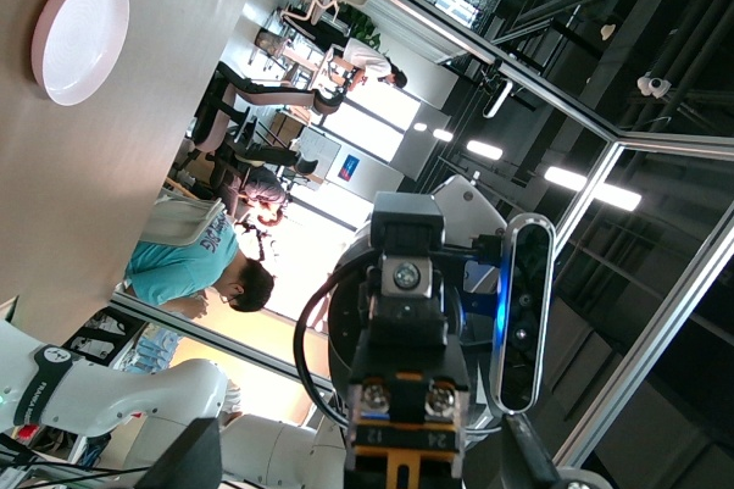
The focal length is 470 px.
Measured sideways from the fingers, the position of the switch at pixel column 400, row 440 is 12 mm right.
